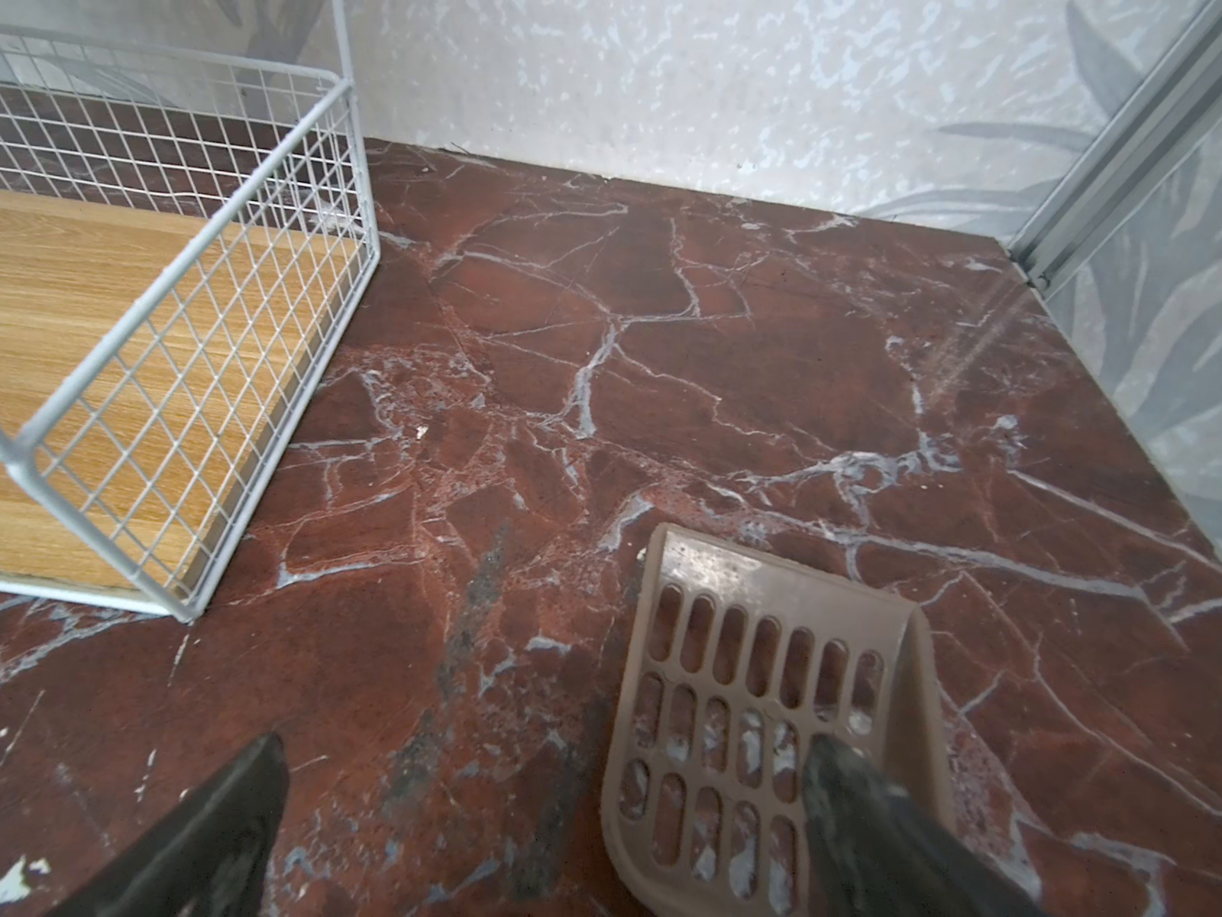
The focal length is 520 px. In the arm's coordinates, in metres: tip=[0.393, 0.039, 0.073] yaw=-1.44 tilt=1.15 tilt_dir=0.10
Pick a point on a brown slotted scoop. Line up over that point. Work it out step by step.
Brown slotted scoop: at (774, 654)
Where the gripper would land: (516, 812)
Offset right in the image ≈ 0.084 m
Offset up in the image ≈ 0.039 m
Image right, in the arm's axes = (cos(yaw), sin(yaw)) = (cos(-1.44), sin(-1.44)) = (0.130, -0.991)
Image up, in the arm's axes = (-sin(yaw), cos(yaw)) = (0.991, 0.130)
Move = offset right × image right + offset up × image up = 0.084 × (0.130, -0.991) + 0.039 × (0.991, 0.130) = (0.050, -0.078) m
Target = tip + move = (0.393, 0.039) + (0.050, -0.078) = (0.443, -0.039) m
Length of the move = √(0.050² + (-0.078)²) = 0.093 m
Lined up before moving (within 0.02 m)? 0.093 ≥ 0.02, so no
